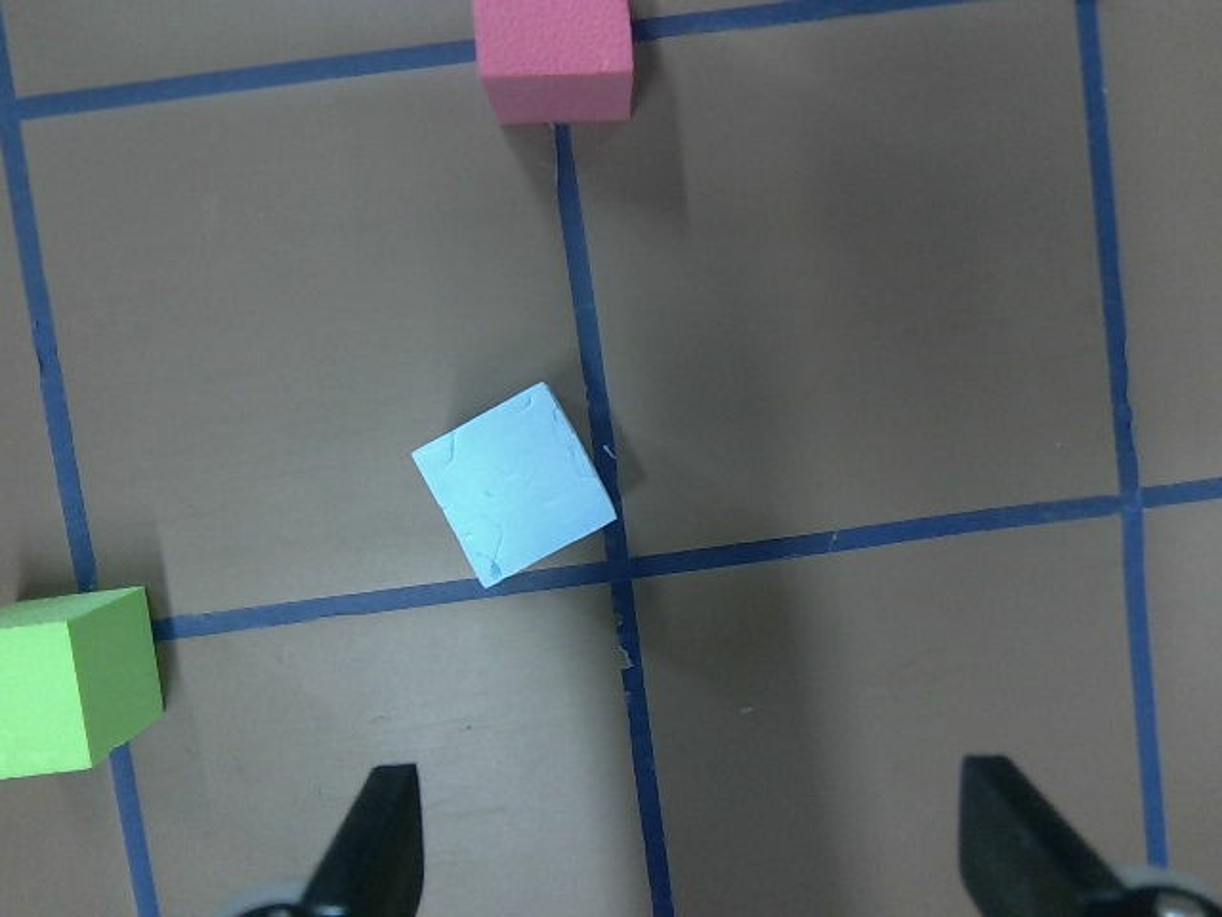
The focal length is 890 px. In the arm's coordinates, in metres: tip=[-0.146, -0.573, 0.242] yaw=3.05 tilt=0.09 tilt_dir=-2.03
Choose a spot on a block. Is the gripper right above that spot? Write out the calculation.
Block: at (516, 486)
Where the gripper would land: (630, 570)
Offset right in the picture ≈ -0.046 m
Offset up in the picture ≈ 0.044 m
Picture right, in the arm's axes = (cos(yaw), sin(yaw)) = (cos(3.05), sin(3.05)) = (-0.996, 0.091)
Picture up, in the arm's axes = (-sin(yaw), cos(yaw)) = (-0.091, -0.996)
Move = offset right × picture right + offset up × picture up = -0.046 × (-0.996, 0.091) + 0.044 × (-0.091, -0.996) = (0.042, -0.048) m
Target = tip + move = (-0.146, -0.573) + (0.042, -0.048) = (-0.104, -0.621) m
Distance to move = √(0.042² + (-0.048)²) = 0.064 m
Lined up (within 0.02 m)? 0.064 ≥ 0.02, so no
